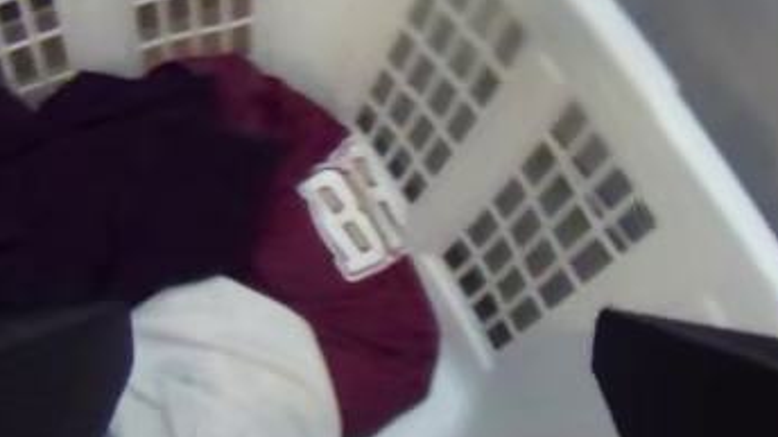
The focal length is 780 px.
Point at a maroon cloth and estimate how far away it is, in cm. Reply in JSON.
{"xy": [372, 318], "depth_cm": 52.3}
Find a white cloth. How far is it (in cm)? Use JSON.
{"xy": [229, 406], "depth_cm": 44.7}
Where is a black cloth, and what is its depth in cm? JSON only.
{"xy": [78, 202], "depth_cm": 43.2}
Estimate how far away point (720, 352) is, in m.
0.076
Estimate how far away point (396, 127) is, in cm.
54.4
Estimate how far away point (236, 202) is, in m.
0.485
